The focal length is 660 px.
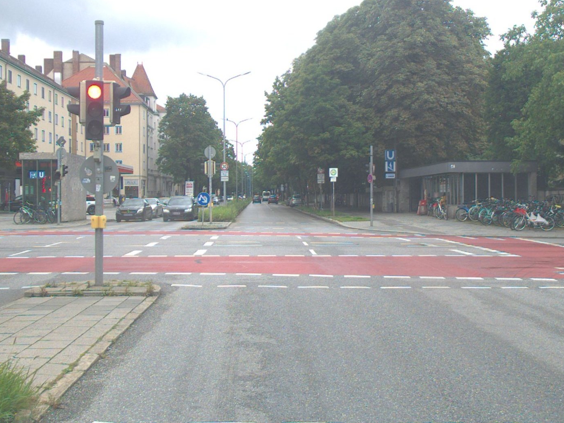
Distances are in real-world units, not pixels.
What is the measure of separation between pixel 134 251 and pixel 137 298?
8.77 m

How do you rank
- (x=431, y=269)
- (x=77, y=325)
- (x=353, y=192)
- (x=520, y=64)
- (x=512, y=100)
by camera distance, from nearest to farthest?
(x=77, y=325) → (x=431, y=269) → (x=520, y=64) → (x=512, y=100) → (x=353, y=192)

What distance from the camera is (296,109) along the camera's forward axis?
47593 mm

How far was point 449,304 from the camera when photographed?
9377 mm

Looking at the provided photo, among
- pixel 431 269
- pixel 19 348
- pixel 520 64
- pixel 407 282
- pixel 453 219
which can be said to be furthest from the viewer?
pixel 453 219

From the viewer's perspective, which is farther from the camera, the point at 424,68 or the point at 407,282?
the point at 424,68

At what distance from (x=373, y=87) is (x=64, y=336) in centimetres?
4526

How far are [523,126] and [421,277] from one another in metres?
23.3

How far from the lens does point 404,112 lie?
1834 inches

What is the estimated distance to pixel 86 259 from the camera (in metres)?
16.0

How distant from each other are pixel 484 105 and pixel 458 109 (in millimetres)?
5833

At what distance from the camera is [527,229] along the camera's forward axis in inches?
1124

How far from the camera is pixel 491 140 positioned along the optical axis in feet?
143

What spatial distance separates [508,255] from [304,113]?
31524 mm

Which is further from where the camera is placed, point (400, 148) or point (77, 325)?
point (400, 148)

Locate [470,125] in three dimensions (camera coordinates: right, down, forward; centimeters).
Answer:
(1501, -654, 5232)

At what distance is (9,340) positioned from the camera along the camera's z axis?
6.59 m

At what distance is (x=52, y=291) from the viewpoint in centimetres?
978

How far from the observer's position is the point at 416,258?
53.0ft

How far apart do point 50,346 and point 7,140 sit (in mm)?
48350

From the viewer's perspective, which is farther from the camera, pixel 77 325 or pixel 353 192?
pixel 353 192

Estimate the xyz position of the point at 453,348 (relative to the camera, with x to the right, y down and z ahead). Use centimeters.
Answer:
(176, 133, 676)

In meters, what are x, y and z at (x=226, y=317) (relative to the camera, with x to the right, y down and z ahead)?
(-0.70, 1.26, 8.30)
